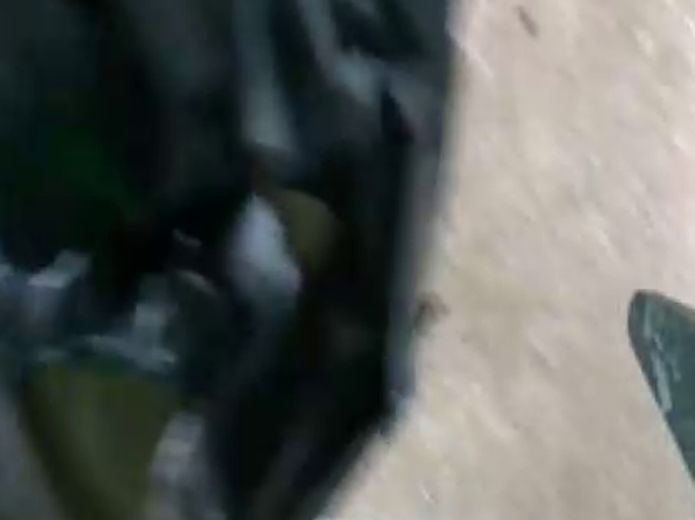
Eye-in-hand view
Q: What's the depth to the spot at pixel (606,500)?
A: 40.3 centimetres
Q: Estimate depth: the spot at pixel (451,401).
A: 42.6 centimetres
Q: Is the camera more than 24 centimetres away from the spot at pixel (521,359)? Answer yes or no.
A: Yes
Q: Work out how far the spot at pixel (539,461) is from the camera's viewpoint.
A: 41.2 centimetres
